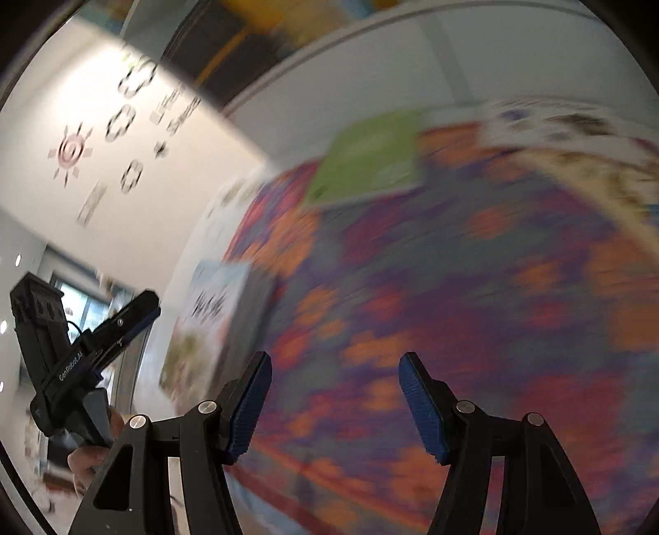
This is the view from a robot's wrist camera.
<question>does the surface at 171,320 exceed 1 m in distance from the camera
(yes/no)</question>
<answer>no</answer>
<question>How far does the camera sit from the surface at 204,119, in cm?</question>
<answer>The depth is 130.4 cm.</answer>
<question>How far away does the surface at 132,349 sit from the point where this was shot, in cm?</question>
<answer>It's 125.1 cm away.</answer>
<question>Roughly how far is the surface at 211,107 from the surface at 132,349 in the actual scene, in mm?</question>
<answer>The distance is about 1553 mm.</answer>
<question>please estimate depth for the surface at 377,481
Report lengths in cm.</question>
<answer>That's 15.0 cm.</answer>
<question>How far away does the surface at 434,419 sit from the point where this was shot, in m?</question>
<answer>Maybe 0.070 m.</answer>
